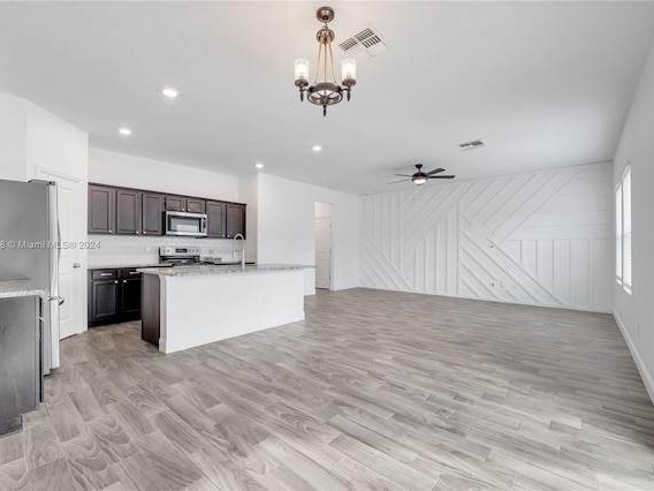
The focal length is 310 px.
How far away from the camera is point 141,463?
1.75 meters

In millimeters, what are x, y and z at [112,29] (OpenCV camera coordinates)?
(-1633, -1640, 2329)

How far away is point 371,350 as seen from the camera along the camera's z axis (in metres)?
3.73

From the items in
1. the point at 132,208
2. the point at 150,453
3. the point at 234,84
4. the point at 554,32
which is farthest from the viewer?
the point at 132,208

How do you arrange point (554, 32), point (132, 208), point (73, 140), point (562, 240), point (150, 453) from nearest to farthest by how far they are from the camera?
point (150, 453)
point (554, 32)
point (73, 140)
point (132, 208)
point (562, 240)

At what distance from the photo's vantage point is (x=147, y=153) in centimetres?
544

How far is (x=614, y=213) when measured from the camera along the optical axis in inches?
221

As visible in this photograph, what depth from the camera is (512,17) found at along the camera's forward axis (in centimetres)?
225

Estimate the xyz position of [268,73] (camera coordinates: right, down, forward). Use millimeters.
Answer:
(-560, -1646, 2962)

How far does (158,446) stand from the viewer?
1.91 metres

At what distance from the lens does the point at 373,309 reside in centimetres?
628

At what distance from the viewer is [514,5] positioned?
2135 millimetres

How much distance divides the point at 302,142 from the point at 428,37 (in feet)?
8.97

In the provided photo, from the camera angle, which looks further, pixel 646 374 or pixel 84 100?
pixel 84 100

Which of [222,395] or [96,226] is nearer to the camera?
[222,395]

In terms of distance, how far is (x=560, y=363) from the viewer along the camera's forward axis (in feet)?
11.2

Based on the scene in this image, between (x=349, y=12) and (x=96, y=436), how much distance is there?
3.33 metres

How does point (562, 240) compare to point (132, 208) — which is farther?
point (562, 240)

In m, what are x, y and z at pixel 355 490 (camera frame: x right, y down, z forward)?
(0.14, 1.25, 1.60)

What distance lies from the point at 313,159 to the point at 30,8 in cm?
417

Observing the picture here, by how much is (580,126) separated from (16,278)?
6.68 m

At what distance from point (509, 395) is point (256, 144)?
459cm

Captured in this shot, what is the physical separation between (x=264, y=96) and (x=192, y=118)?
1170 millimetres
